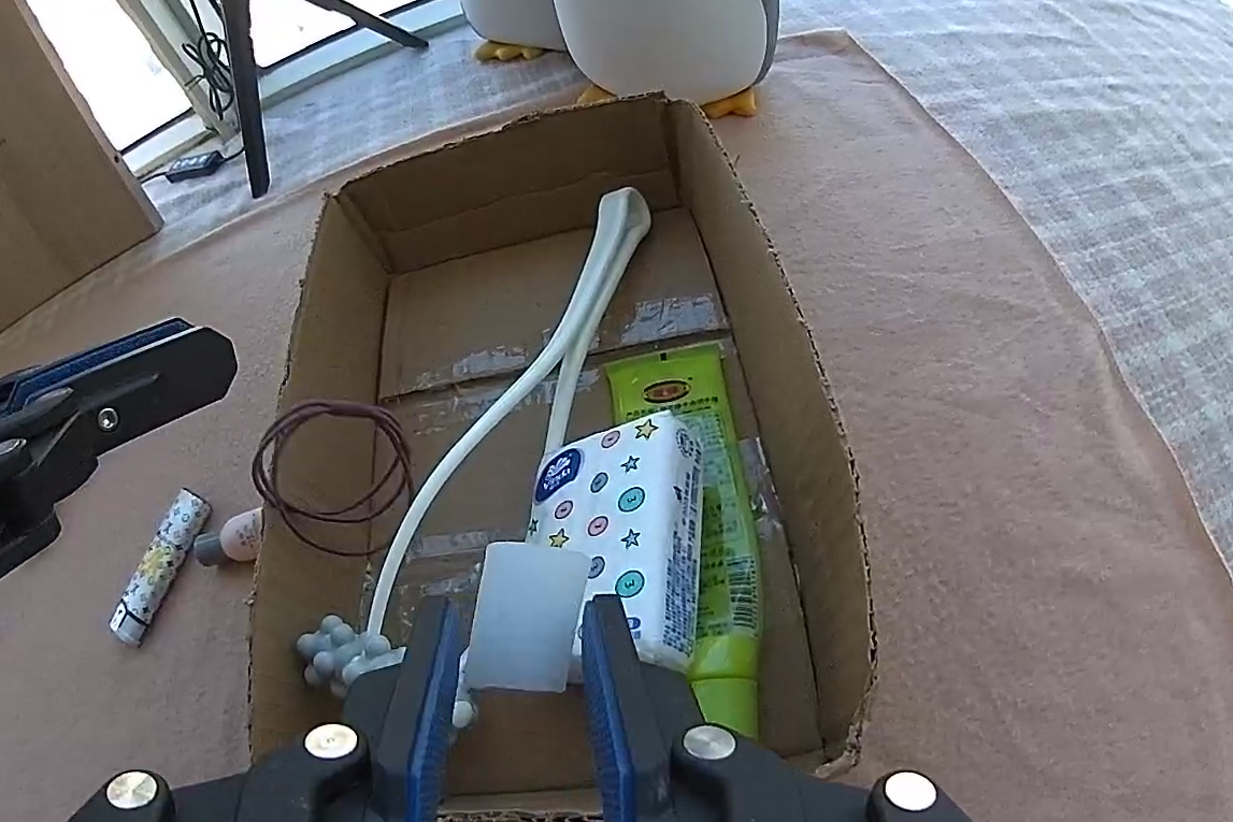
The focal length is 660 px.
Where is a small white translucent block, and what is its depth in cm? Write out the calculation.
Location: (527, 624)
Edges: (513, 690), (539, 545)
Size in pixels = √((539 - 513)² + (690 - 545)²) = 147 px
Actual size ≈ 2.7 cm
Depth = focal length × actual size / size in pixels = 660 × 2.7 / 147 = 12.1 cm
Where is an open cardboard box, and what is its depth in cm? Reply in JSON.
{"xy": [796, 345], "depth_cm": 18.2}
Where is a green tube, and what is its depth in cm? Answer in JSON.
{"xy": [715, 474], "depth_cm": 21.3}
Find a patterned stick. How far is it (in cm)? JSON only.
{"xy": [161, 560], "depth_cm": 28.0}
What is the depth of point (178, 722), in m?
0.246
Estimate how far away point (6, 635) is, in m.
0.308
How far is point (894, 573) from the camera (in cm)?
19.4
